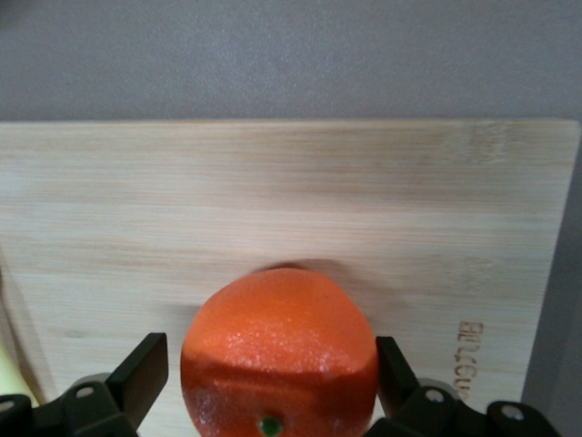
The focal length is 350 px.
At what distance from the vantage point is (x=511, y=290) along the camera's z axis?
0.485 feet

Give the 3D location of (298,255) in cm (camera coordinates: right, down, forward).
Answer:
(0.2, 1.5, 15.7)

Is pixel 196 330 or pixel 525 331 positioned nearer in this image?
pixel 196 330

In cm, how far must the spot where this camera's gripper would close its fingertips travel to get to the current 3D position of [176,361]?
5.6

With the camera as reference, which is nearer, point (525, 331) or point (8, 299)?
point (525, 331)

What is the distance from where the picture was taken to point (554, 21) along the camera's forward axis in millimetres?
130

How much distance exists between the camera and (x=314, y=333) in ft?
0.378

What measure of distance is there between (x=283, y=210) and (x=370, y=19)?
3.28 inches

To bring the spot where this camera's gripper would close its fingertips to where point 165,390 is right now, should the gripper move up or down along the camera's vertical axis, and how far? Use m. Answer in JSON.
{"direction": "down", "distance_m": 0.029}

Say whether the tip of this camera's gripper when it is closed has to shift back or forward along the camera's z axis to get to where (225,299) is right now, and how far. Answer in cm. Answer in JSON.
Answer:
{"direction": "back", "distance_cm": 3.7}

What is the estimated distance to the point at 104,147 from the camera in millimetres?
155

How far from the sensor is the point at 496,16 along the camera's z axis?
0.131m

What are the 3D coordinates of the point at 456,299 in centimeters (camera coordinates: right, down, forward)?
(7.1, 3.4, 15.2)

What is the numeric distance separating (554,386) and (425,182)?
127 mm

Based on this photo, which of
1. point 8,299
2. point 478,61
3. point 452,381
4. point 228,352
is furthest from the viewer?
point 8,299

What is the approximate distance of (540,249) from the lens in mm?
141

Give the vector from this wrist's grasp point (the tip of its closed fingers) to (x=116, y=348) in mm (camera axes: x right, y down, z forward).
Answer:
(-84, 5, 22)

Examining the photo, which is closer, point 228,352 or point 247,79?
point 228,352

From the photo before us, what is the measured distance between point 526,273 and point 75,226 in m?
0.203

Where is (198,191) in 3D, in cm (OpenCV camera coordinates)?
(-4.2, -1.3, 15.4)

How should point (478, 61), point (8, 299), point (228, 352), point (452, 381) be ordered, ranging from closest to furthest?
point (228, 352) → point (478, 61) → point (452, 381) → point (8, 299)

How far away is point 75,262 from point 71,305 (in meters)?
0.026

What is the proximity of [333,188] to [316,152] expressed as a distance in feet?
0.053

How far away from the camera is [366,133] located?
0.138 meters

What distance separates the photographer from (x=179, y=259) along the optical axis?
0.166m

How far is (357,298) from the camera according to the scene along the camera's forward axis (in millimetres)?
159

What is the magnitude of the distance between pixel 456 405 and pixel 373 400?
0.097 feet
